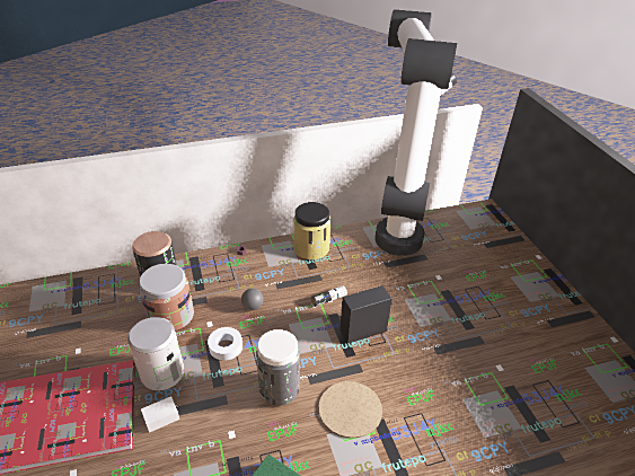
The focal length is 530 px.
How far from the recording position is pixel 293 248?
115.4cm

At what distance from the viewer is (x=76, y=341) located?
0.951m

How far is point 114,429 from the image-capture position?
803 mm

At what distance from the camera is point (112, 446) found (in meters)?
0.781

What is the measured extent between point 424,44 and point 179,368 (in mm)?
708

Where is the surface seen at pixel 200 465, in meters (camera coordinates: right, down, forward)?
(-0.176, 0.342, 0.776)

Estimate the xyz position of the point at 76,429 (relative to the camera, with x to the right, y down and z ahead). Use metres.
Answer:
(-0.376, 0.298, 0.801)

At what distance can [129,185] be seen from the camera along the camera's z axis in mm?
1180

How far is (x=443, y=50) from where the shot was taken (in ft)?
3.137

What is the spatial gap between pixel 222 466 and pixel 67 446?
0.785 feet

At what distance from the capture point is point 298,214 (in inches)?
42.75

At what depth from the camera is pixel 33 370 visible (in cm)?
89.9

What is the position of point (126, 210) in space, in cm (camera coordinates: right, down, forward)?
(-44.1, -6.3, 121.7)

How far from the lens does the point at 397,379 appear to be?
0.904 meters
